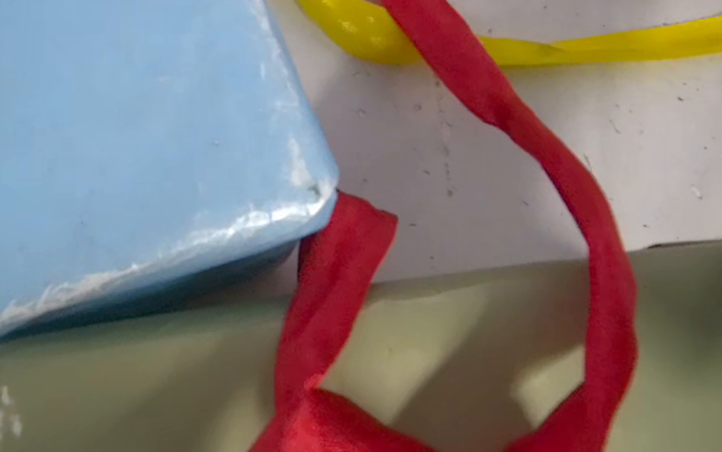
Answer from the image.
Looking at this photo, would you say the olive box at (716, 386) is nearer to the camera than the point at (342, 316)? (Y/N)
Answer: N.
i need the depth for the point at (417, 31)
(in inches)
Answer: Roughly 8.1 inches from the viewpoint.
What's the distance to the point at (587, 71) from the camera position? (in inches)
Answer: Estimated at 9.0 inches.
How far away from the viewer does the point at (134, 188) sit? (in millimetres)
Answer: I'd say 107 millimetres.
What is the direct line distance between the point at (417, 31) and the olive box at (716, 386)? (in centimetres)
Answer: Looks like 11.1 centimetres.
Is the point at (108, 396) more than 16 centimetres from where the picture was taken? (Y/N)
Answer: N.
